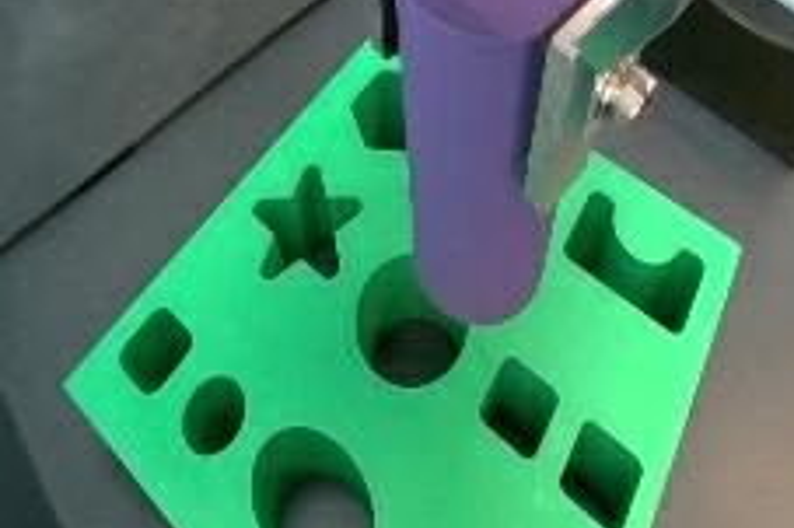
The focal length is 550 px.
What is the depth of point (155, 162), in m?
0.364
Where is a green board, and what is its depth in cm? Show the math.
Location: (522, 484)
Opposite edges: (162, 273), (655, 505)
Size in pixels = √((655 − 162)² + (505 − 273)²) = 545 px
True size ≈ 23.6 cm
Distance = focal length × true size ÷ size in pixels = 550 × 23.6 ÷ 545 = 23.8 cm
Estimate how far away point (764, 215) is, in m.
0.343
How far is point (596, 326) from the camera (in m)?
0.253
